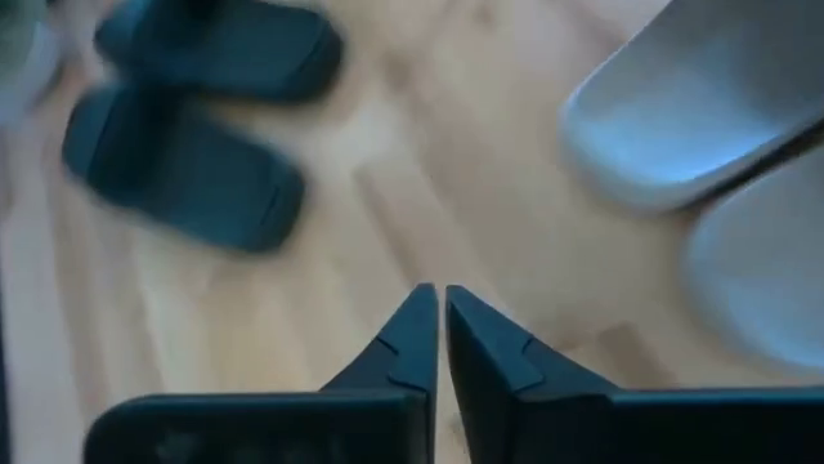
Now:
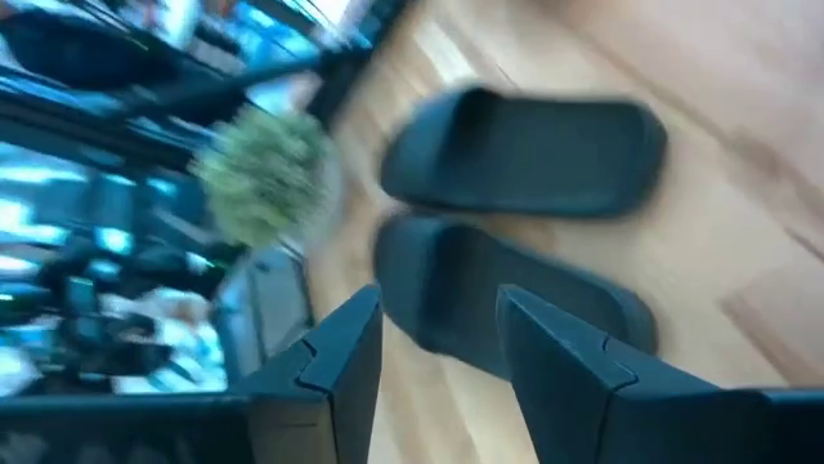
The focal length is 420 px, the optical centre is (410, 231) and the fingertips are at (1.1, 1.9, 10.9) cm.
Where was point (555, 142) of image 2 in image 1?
[259, 34]
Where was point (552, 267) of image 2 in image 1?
[238, 135]
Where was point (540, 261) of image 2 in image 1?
[230, 130]
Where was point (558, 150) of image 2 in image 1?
[259, 40]
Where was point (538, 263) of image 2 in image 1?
[226, 135]
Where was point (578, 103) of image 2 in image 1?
[282, 6]
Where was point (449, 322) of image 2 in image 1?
[146, 187]
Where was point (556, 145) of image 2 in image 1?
[259, 36]
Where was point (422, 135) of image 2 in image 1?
[137, 0]
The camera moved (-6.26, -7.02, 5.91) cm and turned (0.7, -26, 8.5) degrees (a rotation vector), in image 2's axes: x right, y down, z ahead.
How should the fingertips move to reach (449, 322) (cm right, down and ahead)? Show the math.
Same point in image 1: (146, 187)
Lens distortion: small
With the camera's turn undone = (146, 187) rotated by (-0.7, 26, -8.5) degrees = (362, 219)
Shift in y = 219 - 322 = -103 px
Pixels from centre = 219 - 231 = -12 px
Depth = (focal length * move down - pixels from centre * move ahead) / shift = (420 * (-7.02) - (-12) * 5.91) / (-103) = (-2948.4 - (-70.92)) / (-103) = -2877.48 / (-103) = 27.9 cm
Right of the camera = (x - centre x) * depth / focal length = (449 - 410) * 27.9 / 420 = 2.6 cm
Down from the camera = (y - centre y) * depth / focal length = (322 - 231) * 27.9 / 420 = 6.0 cm
From the fingertips = (right, down, depth) - fingertips = (2.6, 6.0, 27.9) - (1.1, 1.9, 10.9) = (1.5, 4.1, 17.0) cm
Between the fingers? no
